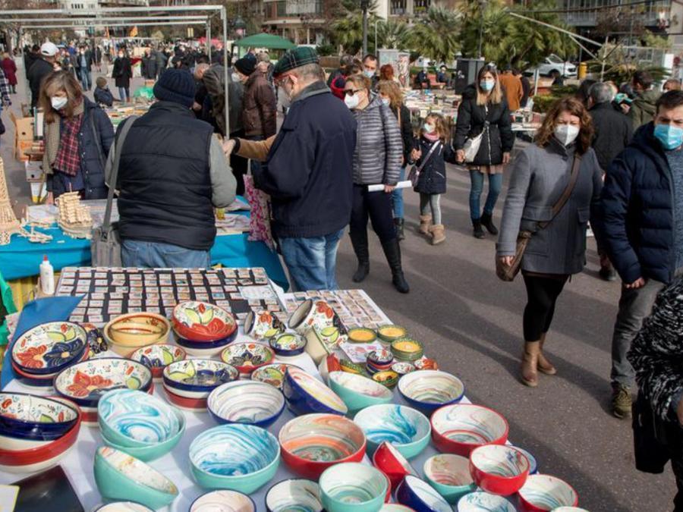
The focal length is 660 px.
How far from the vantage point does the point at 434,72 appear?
27073 mm

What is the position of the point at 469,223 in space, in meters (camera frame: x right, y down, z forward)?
(1.52, -0.39, 7.97)

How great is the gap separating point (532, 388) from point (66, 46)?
102 ft

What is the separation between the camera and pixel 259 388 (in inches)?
84.2

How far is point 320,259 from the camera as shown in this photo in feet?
12.9

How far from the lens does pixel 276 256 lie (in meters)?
4.39

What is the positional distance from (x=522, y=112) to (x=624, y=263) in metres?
10.1

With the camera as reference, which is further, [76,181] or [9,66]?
[9,66]

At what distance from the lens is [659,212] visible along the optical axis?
11.3 feet

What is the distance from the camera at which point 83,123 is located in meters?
4.86

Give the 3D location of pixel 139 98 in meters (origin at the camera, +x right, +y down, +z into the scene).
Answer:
(-3.85, -3.00, 12.44)

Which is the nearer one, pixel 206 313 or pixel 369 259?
pixel 206 313

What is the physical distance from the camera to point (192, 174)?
3.26m

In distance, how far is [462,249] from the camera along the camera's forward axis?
6960 mm

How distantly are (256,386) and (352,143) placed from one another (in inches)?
79.4

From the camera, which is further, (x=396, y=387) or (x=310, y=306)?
(x=310, y=306)

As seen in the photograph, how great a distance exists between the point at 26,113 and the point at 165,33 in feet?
145

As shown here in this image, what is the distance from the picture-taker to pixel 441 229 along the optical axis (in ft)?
23.4

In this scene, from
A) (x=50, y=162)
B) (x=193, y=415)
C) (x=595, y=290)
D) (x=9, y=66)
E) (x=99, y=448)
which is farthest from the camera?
(x=9, y=66)

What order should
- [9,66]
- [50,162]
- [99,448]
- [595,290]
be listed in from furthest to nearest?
[9,66] > [595,290] > [50,162] > [99,448]

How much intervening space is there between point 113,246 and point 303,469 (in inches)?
83.3

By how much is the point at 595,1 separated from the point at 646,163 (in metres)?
55.8

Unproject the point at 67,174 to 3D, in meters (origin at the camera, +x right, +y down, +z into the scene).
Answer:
(-2.08, -0.62, 4.93)
